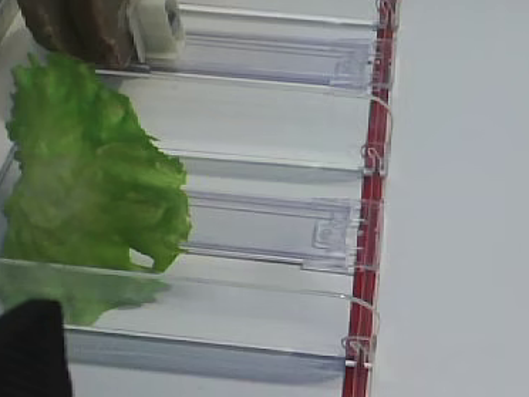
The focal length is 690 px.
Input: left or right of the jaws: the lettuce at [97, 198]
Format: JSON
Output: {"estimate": "left"}
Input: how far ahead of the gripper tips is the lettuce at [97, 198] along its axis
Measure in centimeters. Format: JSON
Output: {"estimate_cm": 15.2}
